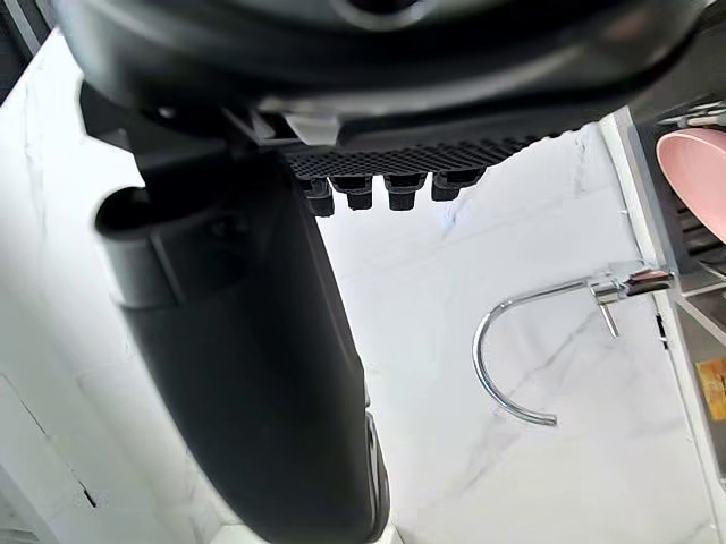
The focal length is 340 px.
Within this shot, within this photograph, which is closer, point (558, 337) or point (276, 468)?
point (276, 468)

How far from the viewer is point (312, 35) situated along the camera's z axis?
40 mm

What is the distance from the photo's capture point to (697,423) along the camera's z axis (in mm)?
628

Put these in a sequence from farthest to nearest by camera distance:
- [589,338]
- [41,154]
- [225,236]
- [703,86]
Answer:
[41,154], [589,338], [703,86], [225,236]

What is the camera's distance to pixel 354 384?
74 mm

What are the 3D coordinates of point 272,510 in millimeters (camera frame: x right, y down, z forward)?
(-19, 46, 67)

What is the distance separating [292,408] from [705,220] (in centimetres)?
55.8

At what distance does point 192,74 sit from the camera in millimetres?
42

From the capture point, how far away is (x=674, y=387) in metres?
0.648

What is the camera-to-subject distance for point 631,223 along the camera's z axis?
607 millimetres

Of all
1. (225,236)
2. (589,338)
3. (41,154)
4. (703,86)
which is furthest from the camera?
(41,154)

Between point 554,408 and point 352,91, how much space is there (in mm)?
845

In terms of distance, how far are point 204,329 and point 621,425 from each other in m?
0.888

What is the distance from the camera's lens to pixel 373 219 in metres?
0.748

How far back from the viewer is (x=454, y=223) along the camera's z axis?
700 millimetres

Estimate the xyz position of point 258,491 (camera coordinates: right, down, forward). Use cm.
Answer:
(-2.1, 4.0, 6.4)

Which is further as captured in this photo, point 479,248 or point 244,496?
point 479,248

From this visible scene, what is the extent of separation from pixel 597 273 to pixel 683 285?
0.533 ft

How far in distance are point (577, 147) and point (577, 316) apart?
0.314 metres

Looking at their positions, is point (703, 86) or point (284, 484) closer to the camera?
point (284, 484)

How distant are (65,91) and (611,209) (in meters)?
1.307

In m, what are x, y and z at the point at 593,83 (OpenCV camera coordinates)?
(0.032, -0.028, 0.049)

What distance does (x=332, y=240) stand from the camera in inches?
31.20
